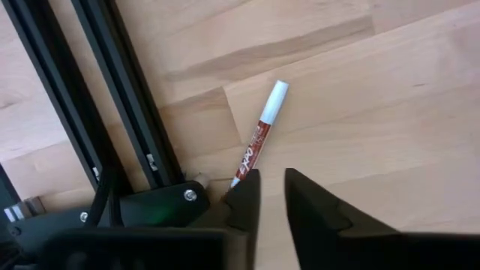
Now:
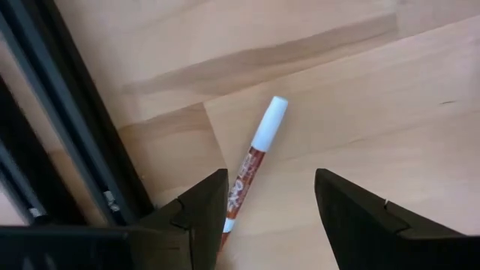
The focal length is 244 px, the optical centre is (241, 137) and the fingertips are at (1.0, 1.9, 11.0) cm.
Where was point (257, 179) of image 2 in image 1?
[265, 147]
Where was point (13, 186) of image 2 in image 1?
[82, 149]
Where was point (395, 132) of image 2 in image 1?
[376, 110]
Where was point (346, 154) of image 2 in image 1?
[336, 128]
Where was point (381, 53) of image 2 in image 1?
[361, 46]
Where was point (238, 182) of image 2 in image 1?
[249, 149]
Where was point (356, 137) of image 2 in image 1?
[344, 114]
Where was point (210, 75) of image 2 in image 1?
[228, 65]
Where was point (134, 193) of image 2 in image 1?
[169, 159]
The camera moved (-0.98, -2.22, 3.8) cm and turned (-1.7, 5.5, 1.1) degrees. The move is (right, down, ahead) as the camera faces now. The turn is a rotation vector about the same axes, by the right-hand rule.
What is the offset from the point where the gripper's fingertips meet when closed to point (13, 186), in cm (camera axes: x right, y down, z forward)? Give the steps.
Match in image 1: (82, 149)
Lens distortion: small
Without the rotation = (82, 149) rotated by (1.7, -5.5, -1.1) degrees = (47, 146)
Shift in y = 146 - 186 = -40 px
Pixels from centre = 146 - 137 = 9 px
Depth = (focal length × move down - pixels from centre × move ahead) / shift = (244 × (-2.22) - 9 × 3.8) / (-40) = (-541.68 - 34.2) / (-40) = -575.88 / (-40) = 14.4 cm
Right of the camera ≈ -13.7 cm
Down from the camera ≈ 2.9 cm
From the fingertips = (right, down, depth) - fingertips = (-13.7, 2.9, 14.4) - (1.0, 1.9, 11.0) = (-14.7, 1.0, 3.4) cm
Would closing now pinch that exact spot? no
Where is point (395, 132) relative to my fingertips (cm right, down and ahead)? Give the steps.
Match in image 1: (376, 110)
Lens distortion: small
Without the rotation = (376, 110) rotated by (1.7, -5.5, -1.1) degrees = (347, 102)
Shift in x = 347 - 395 = -48 px
Pixels from centre = 347 - 241 = 106 px
Depth = (focal length × move right - pixels from centre × move ahead) / shift = (244 × (-0.98) - 106 × 3.8) / (-48) = (-239.12 - 402.8) / (-48) = -641.92 / (-48) = 13.4 cm
Right of the camera = (x - centre x) × depth / focal length = (395 - 241) × 13.4 / 244 = 8.5 cm
Down from the camera = (y - centre y) × depth / focal length = (132 - 137) × 13.4 / 244 = -0.3 cm
From the fingertips = (right, down, depth) - fingertips = (8.5, -0.3, 13.4) - (1.0, 1.9, 11.0) = (7.5, -2.2, 2.4) cm
Would closing now pinch that exact spot? no
